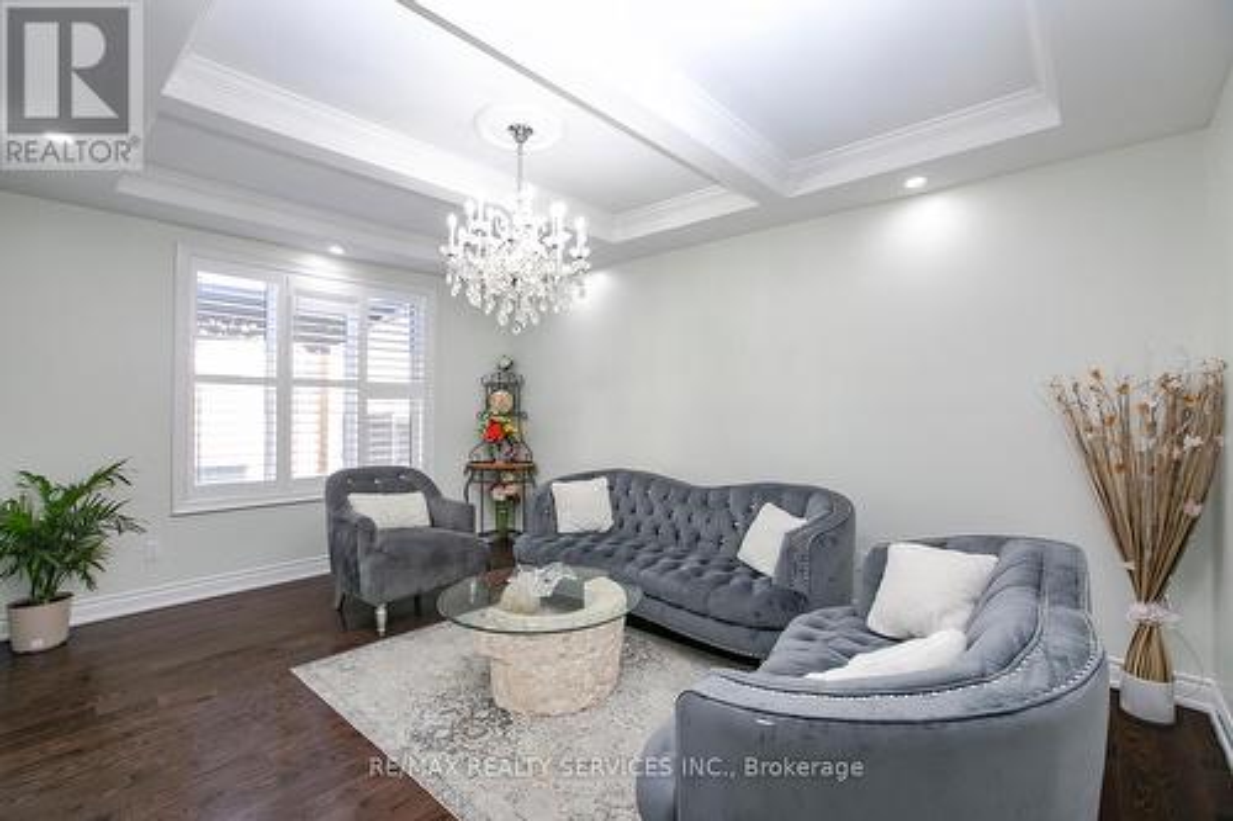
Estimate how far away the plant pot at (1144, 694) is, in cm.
253.3
